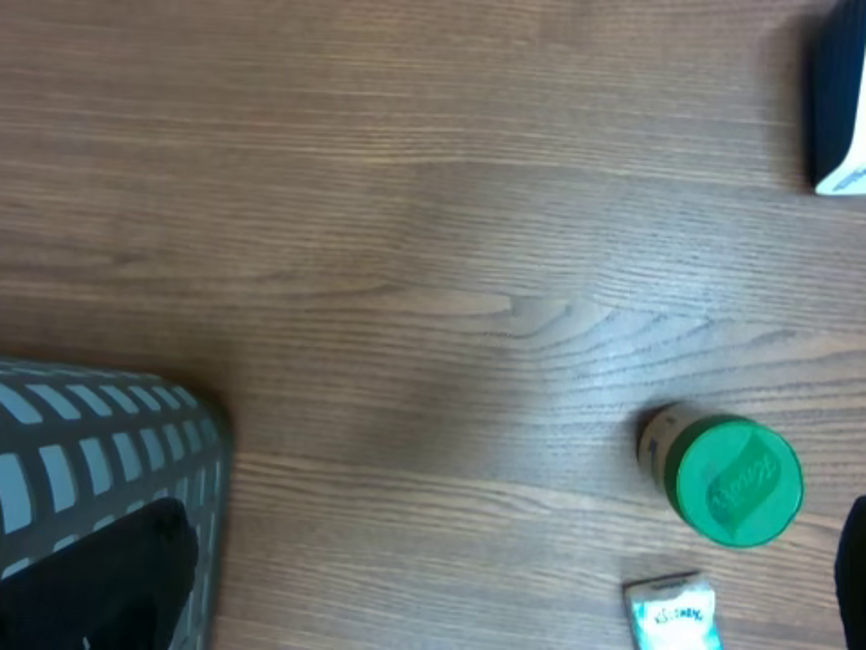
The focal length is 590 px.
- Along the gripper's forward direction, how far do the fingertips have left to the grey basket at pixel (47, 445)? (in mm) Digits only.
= 91
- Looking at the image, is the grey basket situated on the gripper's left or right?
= left
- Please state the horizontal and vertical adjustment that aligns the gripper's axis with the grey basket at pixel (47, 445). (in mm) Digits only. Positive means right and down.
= [-148, 53]
